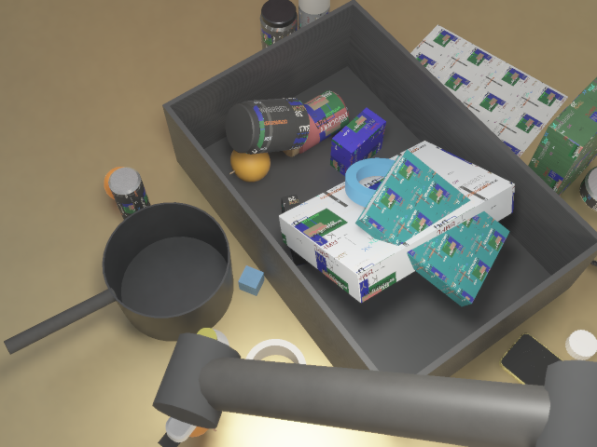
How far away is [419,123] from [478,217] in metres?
0.279

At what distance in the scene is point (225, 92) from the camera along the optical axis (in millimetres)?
1267

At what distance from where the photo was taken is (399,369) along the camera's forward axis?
1.162 metres

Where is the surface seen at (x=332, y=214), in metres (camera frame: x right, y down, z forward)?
(0.053, -0.014, 1.143)

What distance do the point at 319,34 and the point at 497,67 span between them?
1.254ft

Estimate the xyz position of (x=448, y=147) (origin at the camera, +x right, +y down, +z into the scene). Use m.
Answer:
(0.263, -0.134, 1.296)

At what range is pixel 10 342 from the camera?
1032 mm

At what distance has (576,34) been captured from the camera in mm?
1493

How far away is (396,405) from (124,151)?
87.6cm

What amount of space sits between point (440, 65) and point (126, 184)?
0.676m

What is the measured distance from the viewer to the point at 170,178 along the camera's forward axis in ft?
4.370

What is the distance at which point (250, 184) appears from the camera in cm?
132.2

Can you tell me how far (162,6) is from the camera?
153.3 cm

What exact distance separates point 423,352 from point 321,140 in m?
0.421

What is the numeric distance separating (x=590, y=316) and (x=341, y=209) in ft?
1.464

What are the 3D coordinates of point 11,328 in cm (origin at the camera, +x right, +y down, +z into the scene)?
(-47.6, 17.4, 119.3)

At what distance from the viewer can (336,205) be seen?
116.2 centimetres

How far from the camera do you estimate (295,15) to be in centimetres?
138.2
